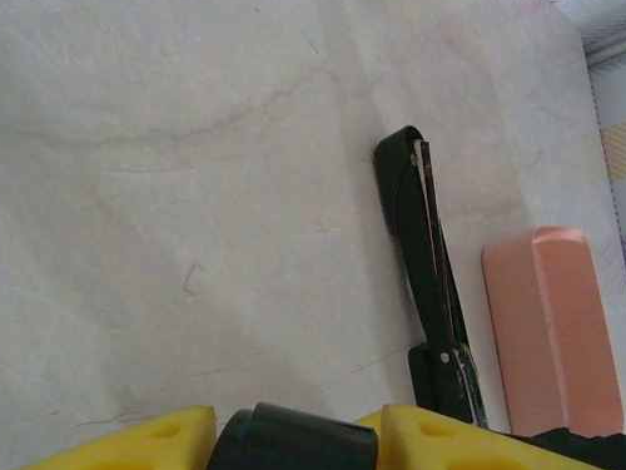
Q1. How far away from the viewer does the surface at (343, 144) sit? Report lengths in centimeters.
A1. It's roughly 30.5 centimeters from the lens.

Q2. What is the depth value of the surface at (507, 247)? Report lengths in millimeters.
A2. I'd say 382 millimeters.

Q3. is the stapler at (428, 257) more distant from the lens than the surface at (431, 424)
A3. Yes.

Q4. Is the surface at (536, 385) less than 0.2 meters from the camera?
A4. No.

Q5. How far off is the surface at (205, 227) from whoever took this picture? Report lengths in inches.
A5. Estimated at 8.8 inches.

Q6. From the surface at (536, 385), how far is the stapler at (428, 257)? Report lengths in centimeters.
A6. Close to 14.2 centimeters.

